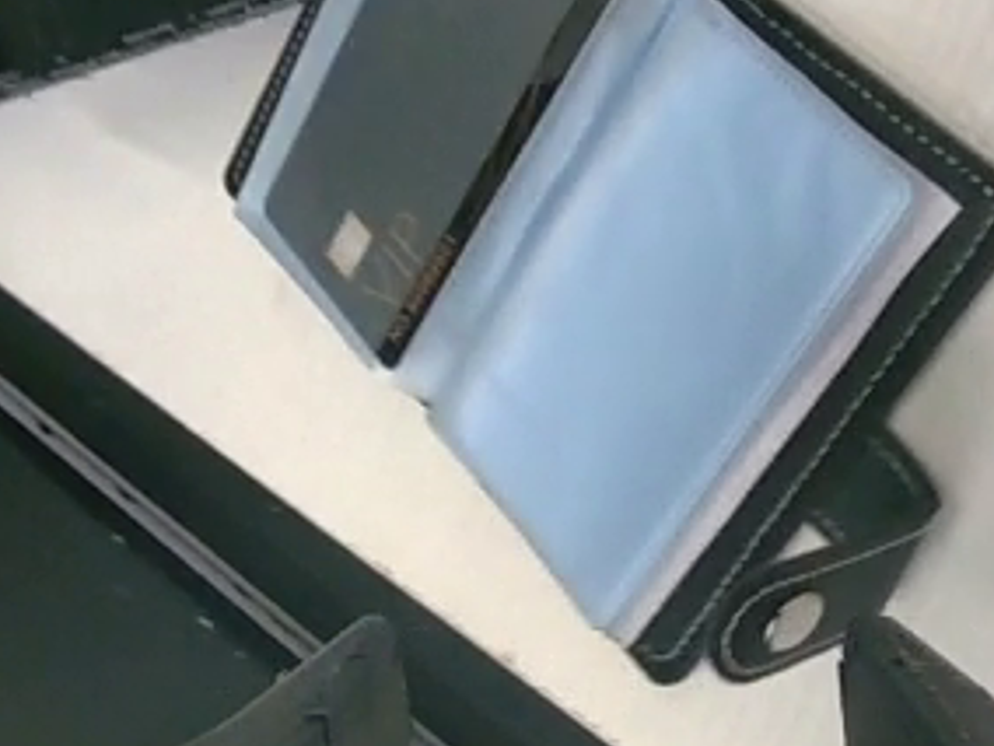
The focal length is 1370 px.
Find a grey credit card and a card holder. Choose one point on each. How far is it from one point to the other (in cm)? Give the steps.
Grey credit card: pixel (481, 5), depth: about 24.7 cm
Card holder: pixel (659, 253), depth: about 23.0 cm
Gap across the image: about 5.8 cm
Depth gap = 24.7 - 23.0 = 1.7 cm
Distance = sqrt(gap across the image^2 + depth gap^2) = sqrt(5.8^2 + 1.7^2) = 6.0 cm
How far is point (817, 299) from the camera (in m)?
0.212
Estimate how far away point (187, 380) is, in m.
0.326
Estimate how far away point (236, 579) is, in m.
0.325
